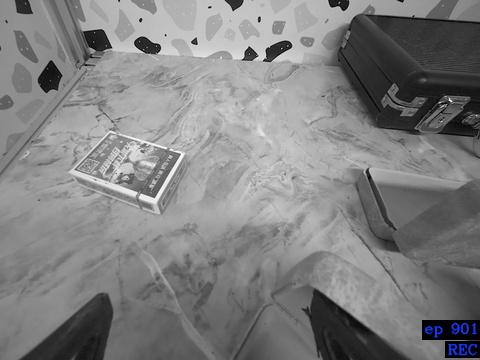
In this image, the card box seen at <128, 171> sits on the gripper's left.
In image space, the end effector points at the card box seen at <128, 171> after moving up.
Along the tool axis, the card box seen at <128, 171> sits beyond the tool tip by 106 millimetres.
